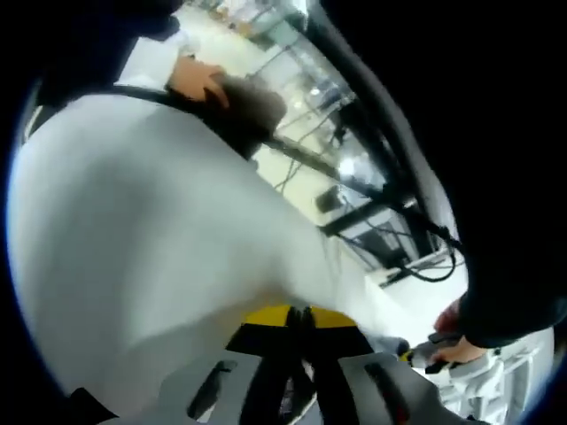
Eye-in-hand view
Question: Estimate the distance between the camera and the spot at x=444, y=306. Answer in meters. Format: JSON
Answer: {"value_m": 1.679}

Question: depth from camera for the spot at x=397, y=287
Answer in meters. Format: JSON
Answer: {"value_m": 2.278}

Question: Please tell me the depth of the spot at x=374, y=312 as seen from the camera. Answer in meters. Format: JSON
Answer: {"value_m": 0.236}

